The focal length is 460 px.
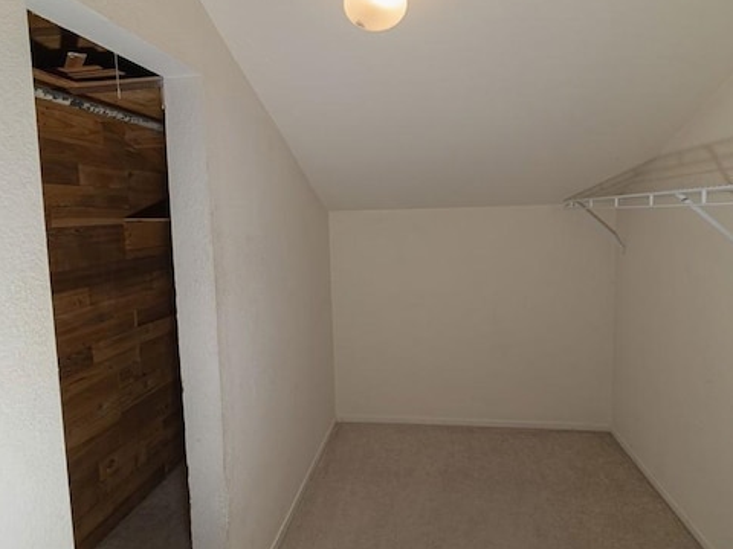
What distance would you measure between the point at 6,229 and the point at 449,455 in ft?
9.34

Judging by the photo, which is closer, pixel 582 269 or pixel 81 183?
pixel 81 183

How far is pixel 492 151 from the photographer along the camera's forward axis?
2416 millimetres

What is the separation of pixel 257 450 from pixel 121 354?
93cm

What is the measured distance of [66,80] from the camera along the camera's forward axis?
5.16 feet

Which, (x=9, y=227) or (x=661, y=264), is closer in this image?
(x=9, y=227)

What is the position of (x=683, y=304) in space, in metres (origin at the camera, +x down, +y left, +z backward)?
(0.14, -1.58, -2.34)

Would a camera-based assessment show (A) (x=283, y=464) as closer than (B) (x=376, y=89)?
No

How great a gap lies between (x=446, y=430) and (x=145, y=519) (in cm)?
201

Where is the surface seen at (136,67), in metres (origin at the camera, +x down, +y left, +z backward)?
(-0.74, 0.82, -1.57)

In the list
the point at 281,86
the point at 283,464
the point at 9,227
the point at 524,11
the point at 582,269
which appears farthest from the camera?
the point at 582,269

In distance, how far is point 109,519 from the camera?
88.9 inches

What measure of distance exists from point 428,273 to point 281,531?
1921mm

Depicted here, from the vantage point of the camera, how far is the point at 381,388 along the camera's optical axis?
11.6 feet

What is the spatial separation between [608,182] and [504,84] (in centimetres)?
138

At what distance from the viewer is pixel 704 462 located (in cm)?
218

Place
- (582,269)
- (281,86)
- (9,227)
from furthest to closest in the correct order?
(582,269) > (281,86) > (9,227)

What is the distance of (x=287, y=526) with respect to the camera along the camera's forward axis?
7.58 ft

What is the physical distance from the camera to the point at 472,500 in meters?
2.54

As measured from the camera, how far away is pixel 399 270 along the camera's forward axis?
3.44m

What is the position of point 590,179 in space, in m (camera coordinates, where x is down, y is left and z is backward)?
(-0.58, -1.35, -2.78)

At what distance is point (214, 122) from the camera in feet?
4.92

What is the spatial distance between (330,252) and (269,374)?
1.52 meters
